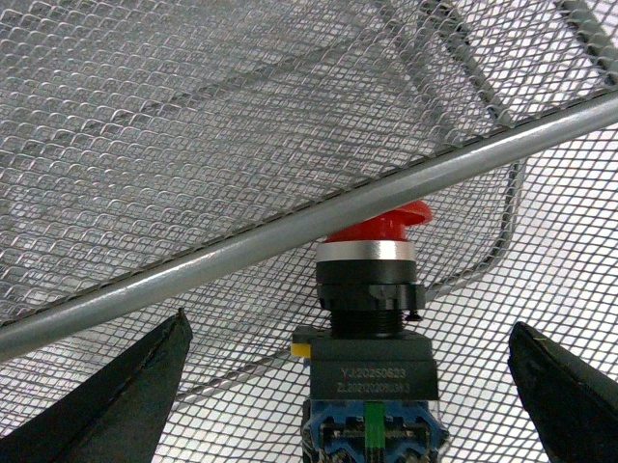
jaw tip to the rack rail distance (cm): 2.6
the button from gripper fingertips (cm): 0.8
